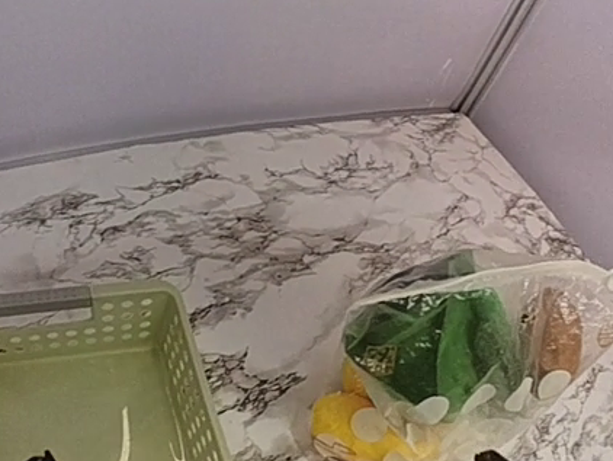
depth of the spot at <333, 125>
About 69.7 cm

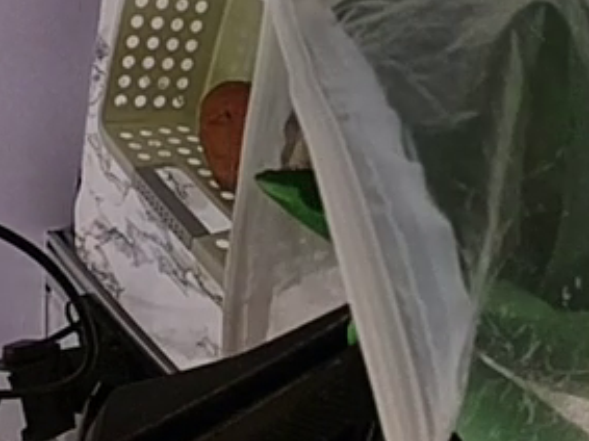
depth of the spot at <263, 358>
About 13.6 cm

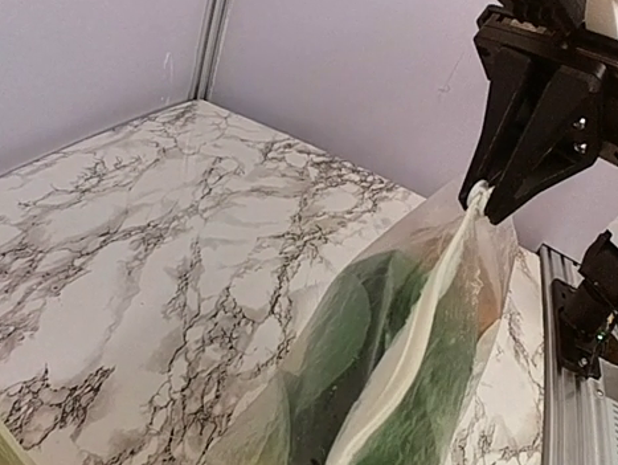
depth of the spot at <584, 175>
About 65.8 cm

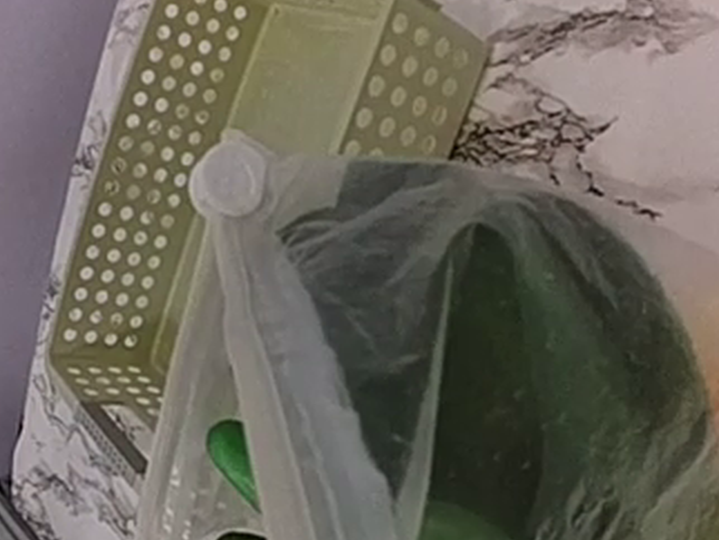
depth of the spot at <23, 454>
About 68.7 cm

